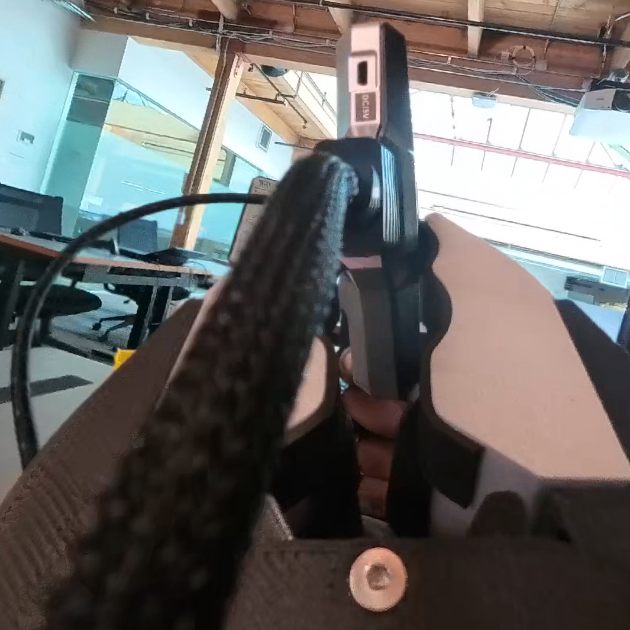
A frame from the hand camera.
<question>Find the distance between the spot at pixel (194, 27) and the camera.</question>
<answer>Around 4791 millimeters.</answer>
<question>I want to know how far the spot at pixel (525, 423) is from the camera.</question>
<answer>Its depth is about 68 millimeters.</answer>
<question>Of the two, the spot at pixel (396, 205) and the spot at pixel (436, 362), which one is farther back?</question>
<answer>It's the spot at pixel (396, 205).</answer>
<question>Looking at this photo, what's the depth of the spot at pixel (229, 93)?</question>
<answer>The spot at pixel (229, 93) sits about 4887 millimeters away.</answer>
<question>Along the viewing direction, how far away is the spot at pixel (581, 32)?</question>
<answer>3474 millimeters, roughly.</answer>
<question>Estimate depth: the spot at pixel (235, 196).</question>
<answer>About 324 millimeters.</answer>
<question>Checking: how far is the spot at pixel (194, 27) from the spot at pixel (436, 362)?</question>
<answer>Just about 5740 millimeters.</answer>
